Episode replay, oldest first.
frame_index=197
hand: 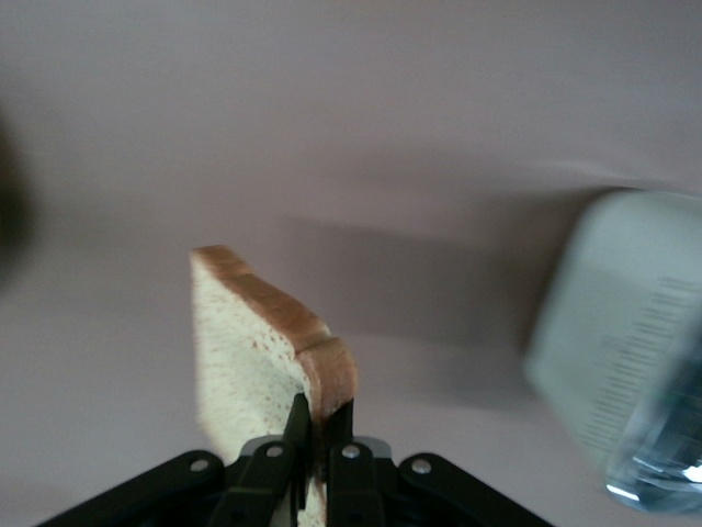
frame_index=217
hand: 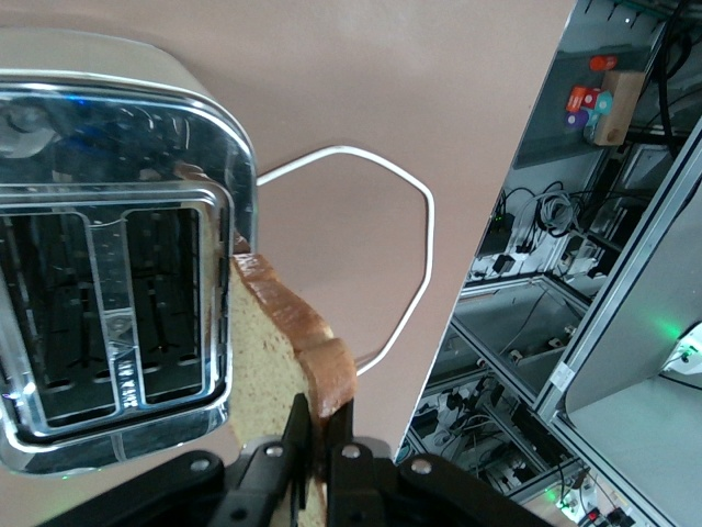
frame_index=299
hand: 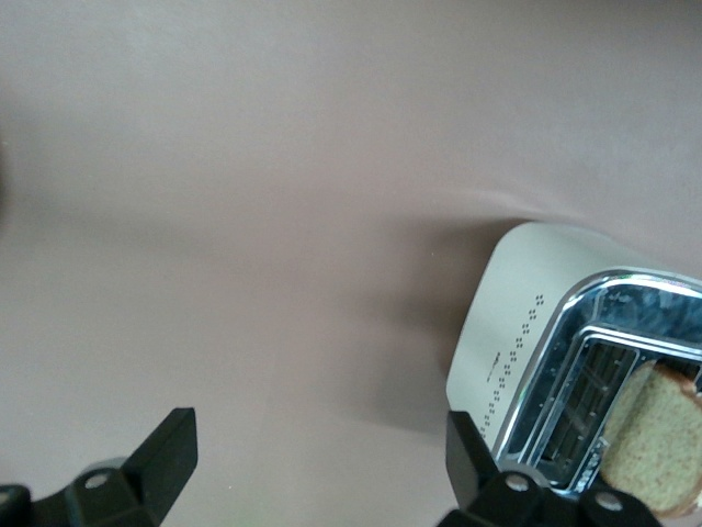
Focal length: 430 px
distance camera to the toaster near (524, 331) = 34.7cm
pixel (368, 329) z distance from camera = 50.6cm
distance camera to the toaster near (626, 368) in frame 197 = 35.1cm
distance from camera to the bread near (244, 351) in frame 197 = 17.4cm
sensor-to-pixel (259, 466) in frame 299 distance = 56.9cm
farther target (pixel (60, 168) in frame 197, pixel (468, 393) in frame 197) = pixel (468, 393) in frame 197
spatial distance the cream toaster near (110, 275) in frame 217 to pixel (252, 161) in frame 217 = 9.4cm
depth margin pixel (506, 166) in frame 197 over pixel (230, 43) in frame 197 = 6.0cm
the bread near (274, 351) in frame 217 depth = 16.4cm
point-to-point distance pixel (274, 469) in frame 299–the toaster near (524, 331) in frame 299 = 40.0cm
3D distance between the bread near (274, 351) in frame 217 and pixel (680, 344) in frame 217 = 180.6cm
